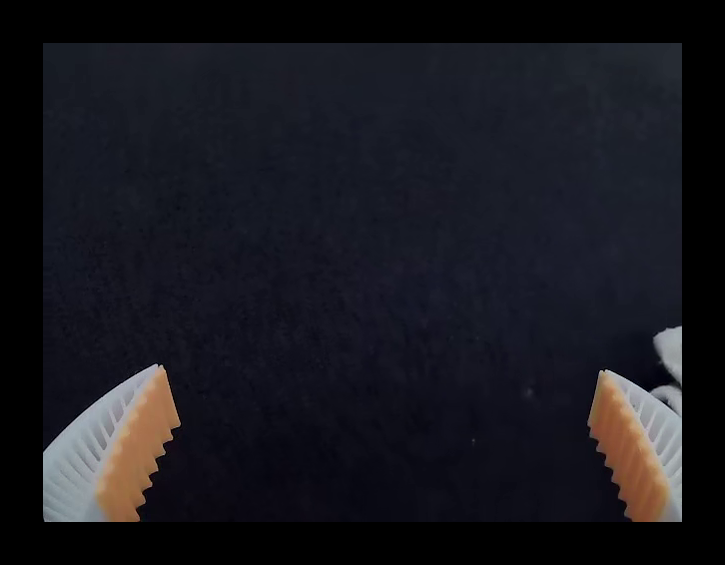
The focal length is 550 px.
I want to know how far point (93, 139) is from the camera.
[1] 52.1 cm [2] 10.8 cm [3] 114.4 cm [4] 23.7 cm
[4] 23.7 cm
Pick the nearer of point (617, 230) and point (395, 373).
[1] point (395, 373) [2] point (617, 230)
[1] point (395, 373)
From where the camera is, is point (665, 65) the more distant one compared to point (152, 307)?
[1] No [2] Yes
[2] Yes
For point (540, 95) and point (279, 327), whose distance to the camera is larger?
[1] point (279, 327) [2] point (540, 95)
[2] point (540, 95)
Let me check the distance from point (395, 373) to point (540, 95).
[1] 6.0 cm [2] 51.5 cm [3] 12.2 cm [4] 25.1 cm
[4] 25.1 cm
